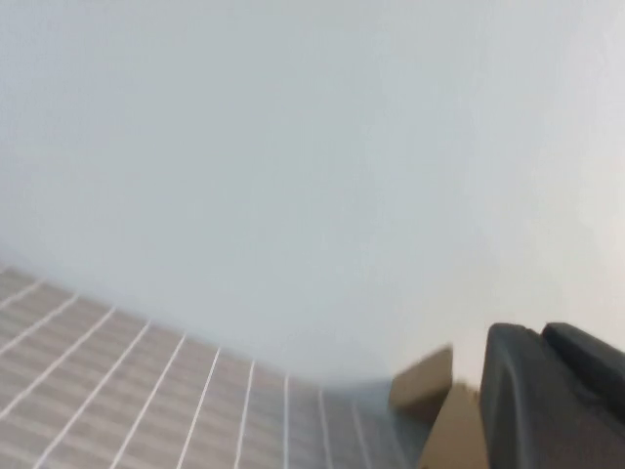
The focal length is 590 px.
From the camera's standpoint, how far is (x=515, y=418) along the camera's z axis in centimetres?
8.7

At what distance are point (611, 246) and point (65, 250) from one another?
0.68 meters

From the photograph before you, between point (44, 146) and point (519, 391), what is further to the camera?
point (44, 146)

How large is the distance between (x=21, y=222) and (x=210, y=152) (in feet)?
0.80

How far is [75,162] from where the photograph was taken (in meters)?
0.71

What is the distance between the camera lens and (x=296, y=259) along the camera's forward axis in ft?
2.45

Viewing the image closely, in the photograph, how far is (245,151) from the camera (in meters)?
0.71

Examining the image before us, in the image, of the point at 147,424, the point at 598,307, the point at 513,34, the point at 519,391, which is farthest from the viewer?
the point at 598,307

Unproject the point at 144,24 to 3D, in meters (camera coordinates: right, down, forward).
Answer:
(-0.185, -0.250, 0.670)

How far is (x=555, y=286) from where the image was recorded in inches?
29.91

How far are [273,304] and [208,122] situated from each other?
0.790ft

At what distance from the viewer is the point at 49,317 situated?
0.68 m

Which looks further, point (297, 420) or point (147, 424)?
point (297, 420)

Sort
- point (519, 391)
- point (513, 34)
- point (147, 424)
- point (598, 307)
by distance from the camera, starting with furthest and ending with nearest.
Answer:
point (598, 307) → point (513, 34) → point (147, 424) → point (519, 391)

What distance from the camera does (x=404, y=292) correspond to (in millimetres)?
762

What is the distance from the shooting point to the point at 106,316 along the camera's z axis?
744 millimetres

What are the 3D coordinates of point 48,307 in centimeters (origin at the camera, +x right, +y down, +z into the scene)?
(-30.6, 7.0, 70.1)

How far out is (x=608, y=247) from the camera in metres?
0.74

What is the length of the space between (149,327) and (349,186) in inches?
12.25

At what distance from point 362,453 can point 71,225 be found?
0.44 m

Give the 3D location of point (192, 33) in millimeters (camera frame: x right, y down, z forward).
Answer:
(-131, -242, 674)

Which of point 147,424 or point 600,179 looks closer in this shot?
point 147,424

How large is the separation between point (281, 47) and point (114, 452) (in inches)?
17.99
